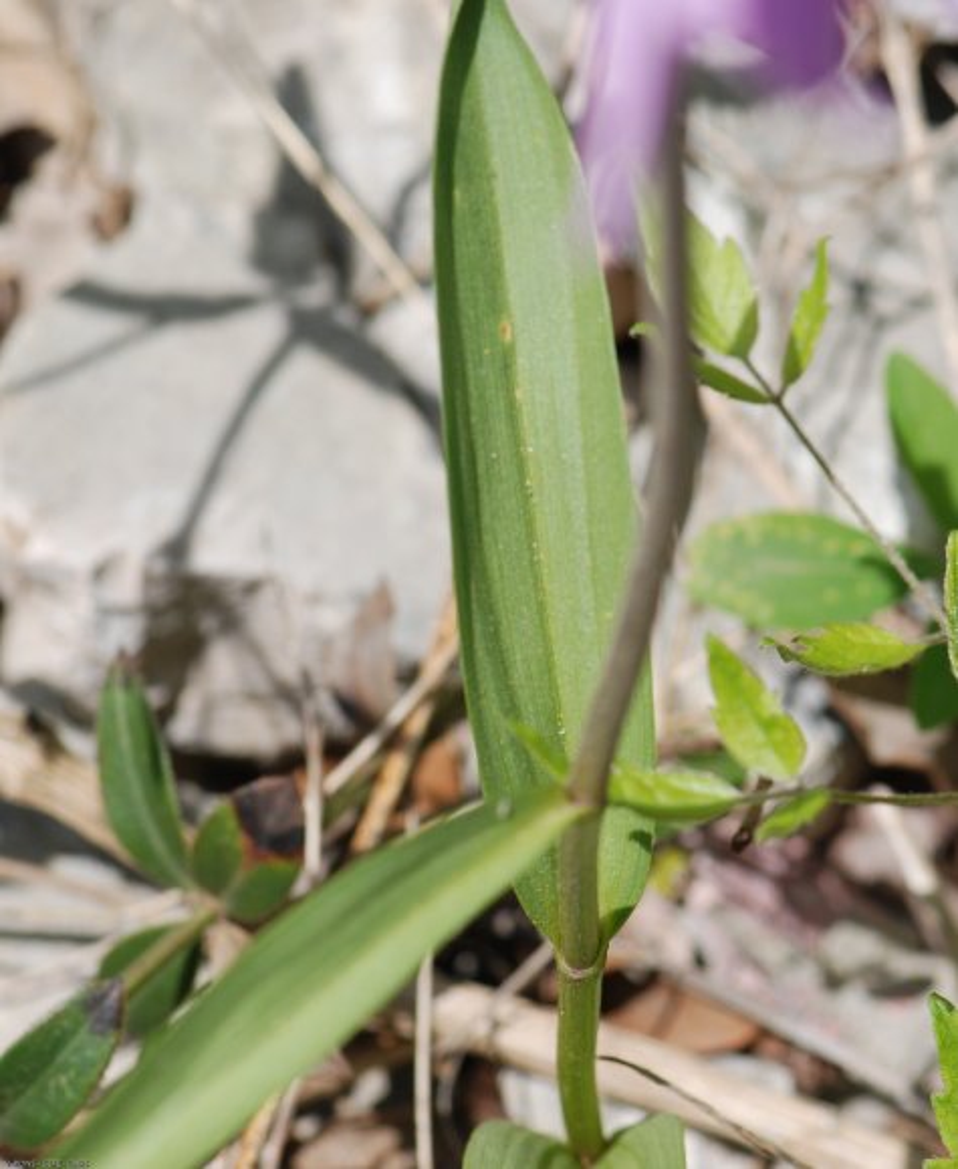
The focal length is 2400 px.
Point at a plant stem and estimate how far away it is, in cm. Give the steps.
Position in the image: (622, 688)
Endpoints: (573, 1147), (678, 123)
Size in pixels = √((678 − 573)² + (1147 − 123)²) = 1029 px
Real size ≈ 9.0 cm
Depth = focal length × real size / size in pixels = 2400 × 9.0 / 1029 = 21.0 cm
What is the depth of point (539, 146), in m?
0.246
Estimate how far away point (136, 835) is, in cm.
29.9
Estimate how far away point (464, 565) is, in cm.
24.2
